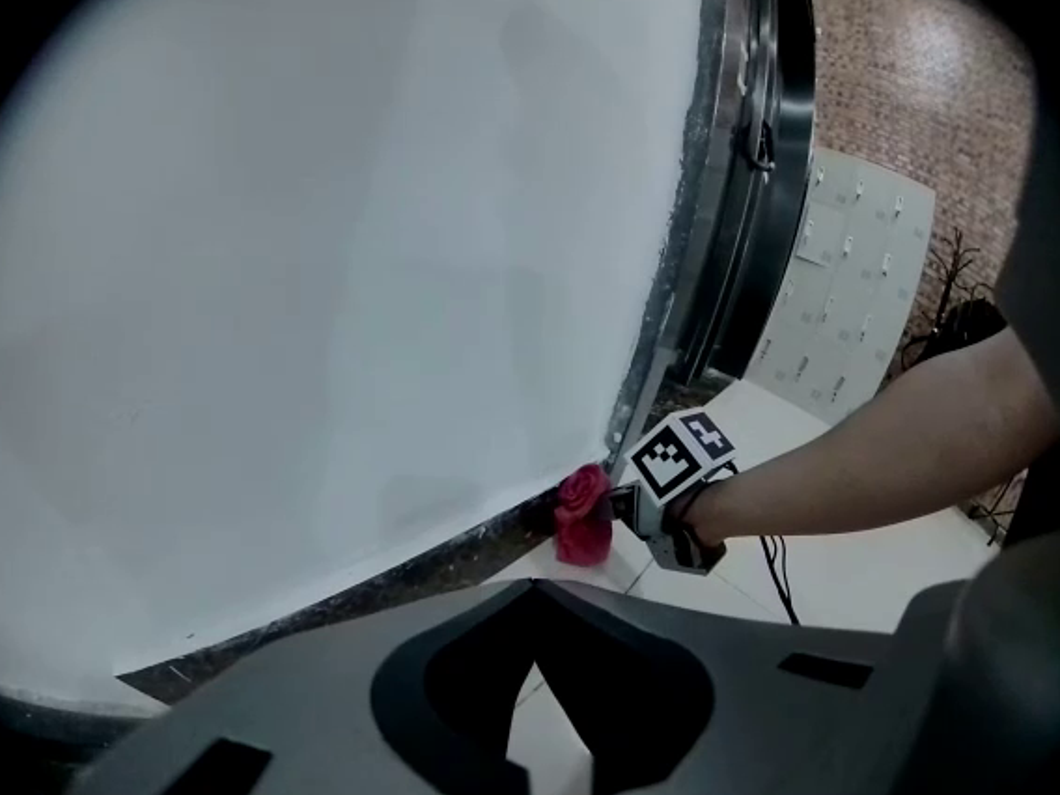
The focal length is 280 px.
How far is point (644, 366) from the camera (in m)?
0.374
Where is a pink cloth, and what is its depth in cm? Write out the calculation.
Location: (583, 529)
Endpoints: (580, 467), (585, 566)
Size in the image = √((585 − 580)² + (566 − 467)²) = 99 px
Actual size ≈ 13.1 cm
Depth = focal length × actual size / size in the image = 280 × 13.1 / 99 = 37.1 cm
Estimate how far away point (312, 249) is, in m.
0.104
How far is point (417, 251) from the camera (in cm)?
14.1
